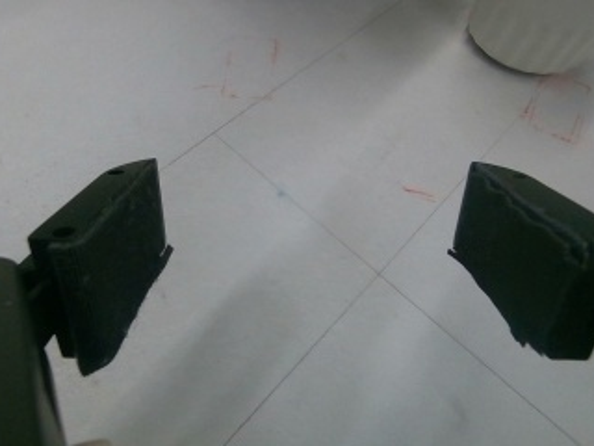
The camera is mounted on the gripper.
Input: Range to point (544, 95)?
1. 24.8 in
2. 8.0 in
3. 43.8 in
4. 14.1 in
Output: 2. 8.0 in
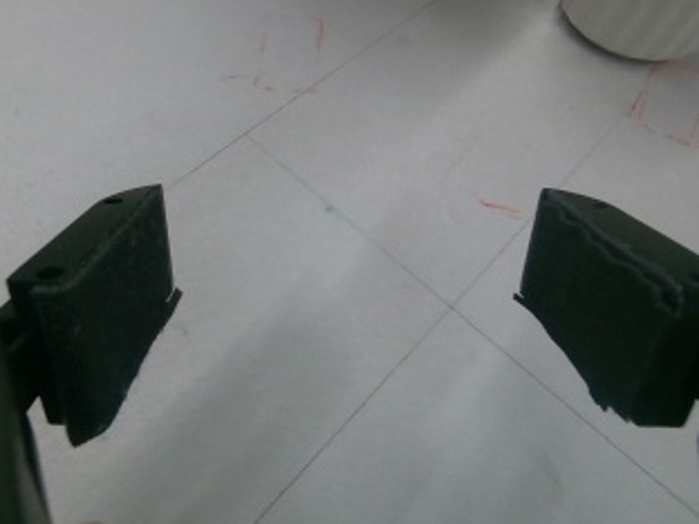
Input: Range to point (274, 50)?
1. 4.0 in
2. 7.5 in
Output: 2. 7.5 in
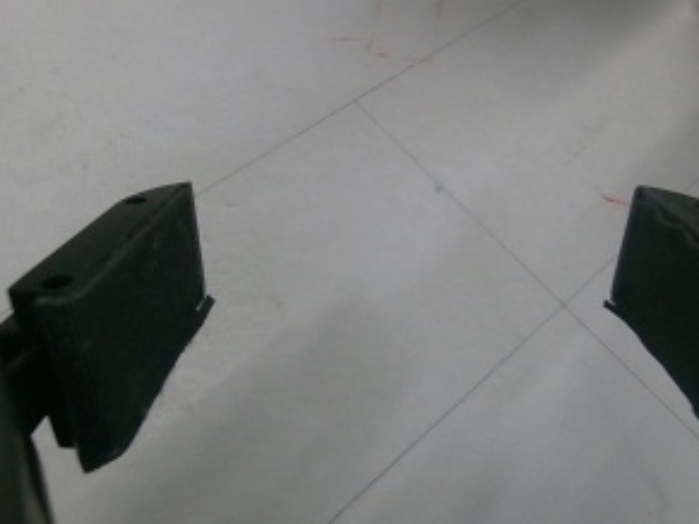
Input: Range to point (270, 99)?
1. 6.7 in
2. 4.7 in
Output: 1. 6.7 in
